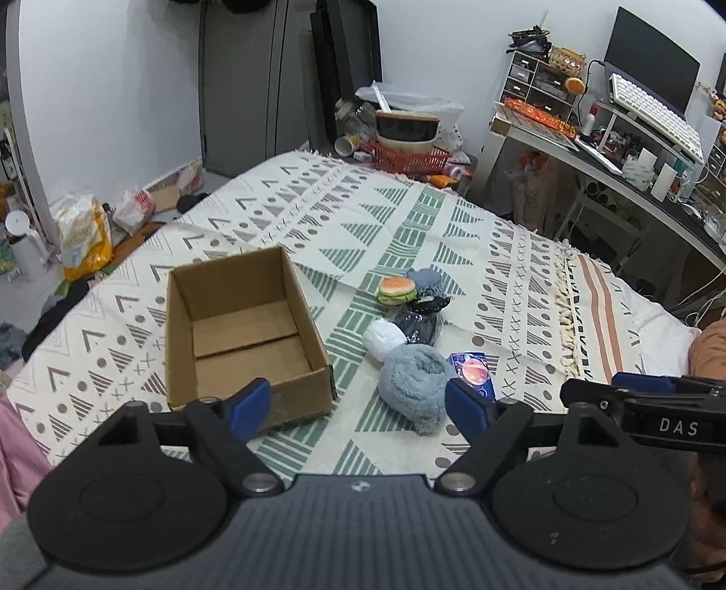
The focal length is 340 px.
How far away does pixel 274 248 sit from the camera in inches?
16.07

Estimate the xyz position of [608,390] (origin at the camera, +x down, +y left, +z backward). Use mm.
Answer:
(48, -136, -144)

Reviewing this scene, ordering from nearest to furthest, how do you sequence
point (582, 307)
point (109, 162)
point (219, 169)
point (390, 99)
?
point (582, 307)
point (390, 99)
point (109, 162)
point (219, 169)

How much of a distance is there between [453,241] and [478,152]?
68.3 cm

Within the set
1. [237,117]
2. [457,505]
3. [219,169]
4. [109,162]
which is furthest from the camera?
[219,169]

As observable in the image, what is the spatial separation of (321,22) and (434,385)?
0.929m

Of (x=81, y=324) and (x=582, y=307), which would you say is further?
(x=582, y=307)

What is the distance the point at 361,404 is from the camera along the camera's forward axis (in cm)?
37.3

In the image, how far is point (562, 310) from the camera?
1.770 feet

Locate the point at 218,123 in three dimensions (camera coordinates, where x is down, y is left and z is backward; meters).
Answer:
(-0.903, 0.707, -1.426)

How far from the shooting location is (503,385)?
16.29 inches

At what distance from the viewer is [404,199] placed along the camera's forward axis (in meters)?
0.702

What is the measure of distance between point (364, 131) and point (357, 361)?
2.477ft

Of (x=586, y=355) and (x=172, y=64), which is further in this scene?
(x=172, y=64)

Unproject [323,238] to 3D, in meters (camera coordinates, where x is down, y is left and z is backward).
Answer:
(-0.114, 0.062, -0.583)

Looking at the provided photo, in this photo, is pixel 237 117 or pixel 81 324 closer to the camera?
pixel 81 324

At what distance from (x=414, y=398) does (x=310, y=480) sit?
0.917ft

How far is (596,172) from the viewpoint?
570 millimetres

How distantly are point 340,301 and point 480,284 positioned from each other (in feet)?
0.781

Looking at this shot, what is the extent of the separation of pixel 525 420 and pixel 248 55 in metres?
1.621

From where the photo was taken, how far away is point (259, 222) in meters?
0.598

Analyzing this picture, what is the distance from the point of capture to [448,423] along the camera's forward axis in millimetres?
368

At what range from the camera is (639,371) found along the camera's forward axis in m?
0.419
